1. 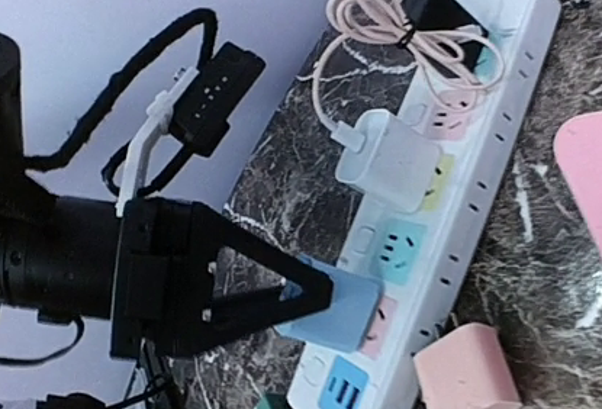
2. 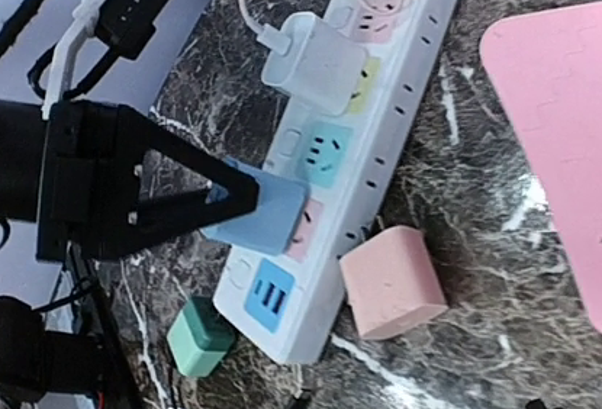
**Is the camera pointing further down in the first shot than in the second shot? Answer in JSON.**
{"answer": "no"}

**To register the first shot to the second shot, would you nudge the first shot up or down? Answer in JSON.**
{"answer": "up"}

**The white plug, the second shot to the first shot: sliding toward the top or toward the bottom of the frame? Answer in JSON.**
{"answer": "toward the bottom"}

